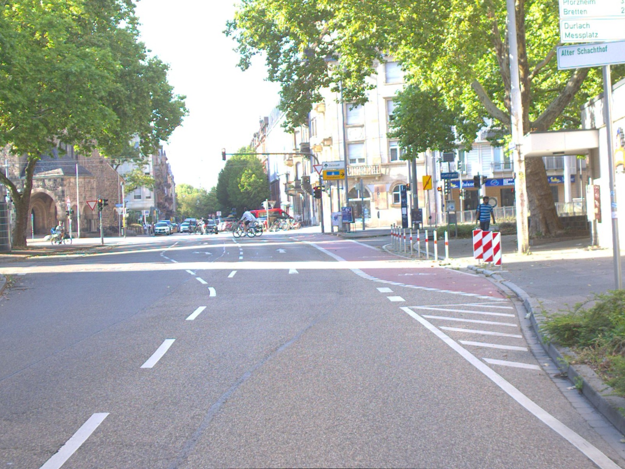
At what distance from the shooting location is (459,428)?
31.5 feet

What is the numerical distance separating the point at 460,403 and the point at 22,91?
53.1m

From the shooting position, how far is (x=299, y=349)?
50.4 feet

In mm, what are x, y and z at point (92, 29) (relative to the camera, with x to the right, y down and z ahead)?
(-11555, -10677, 70244)

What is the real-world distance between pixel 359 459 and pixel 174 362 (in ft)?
19.3

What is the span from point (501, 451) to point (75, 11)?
63.0m

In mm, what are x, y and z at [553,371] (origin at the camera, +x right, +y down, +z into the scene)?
(2303, 1306, 12805)

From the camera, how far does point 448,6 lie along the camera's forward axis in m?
37.8

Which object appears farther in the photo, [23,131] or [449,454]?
[23,131]

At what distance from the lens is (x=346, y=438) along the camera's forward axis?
916 cm

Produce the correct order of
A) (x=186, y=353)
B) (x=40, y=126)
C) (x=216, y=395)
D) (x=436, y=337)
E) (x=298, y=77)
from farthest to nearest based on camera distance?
(x=40, y=126), (x=298, y=77), (x=436, y=337), (x=186, y=353), (x=216, y=395)

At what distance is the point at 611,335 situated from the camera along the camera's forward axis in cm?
1331

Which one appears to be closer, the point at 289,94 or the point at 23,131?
the point at 289,94

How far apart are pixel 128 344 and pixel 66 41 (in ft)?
172

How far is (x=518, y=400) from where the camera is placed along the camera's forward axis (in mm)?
10909

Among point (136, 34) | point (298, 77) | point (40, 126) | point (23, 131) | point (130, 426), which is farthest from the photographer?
point (136, 34)

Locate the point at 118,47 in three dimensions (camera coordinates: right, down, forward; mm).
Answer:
(-10933, -10500, 75459)

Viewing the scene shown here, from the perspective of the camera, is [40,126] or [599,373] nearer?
[599,373]

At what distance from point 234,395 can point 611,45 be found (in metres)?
5.79

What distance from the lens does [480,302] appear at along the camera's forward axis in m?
22.6

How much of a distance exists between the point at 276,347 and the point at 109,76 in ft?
164

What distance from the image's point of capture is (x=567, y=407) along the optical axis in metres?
10.7

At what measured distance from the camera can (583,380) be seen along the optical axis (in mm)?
11834
